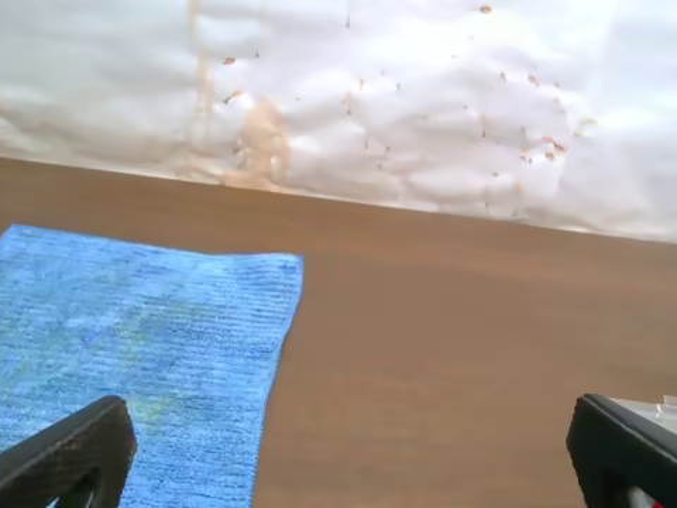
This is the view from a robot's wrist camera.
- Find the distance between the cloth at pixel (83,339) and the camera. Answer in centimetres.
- Roughly 34.2 centimetres from the viewpoint.
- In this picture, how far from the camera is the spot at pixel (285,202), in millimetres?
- Its depth is about 601 millimetres.
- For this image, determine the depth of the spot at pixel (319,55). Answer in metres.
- I'd estimate 0.551 metres.
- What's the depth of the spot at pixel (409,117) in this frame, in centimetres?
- That's 57.6 centimetres.
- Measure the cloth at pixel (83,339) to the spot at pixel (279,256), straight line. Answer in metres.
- Estimated: 0.184 metres.
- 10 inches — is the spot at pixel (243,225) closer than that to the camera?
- no
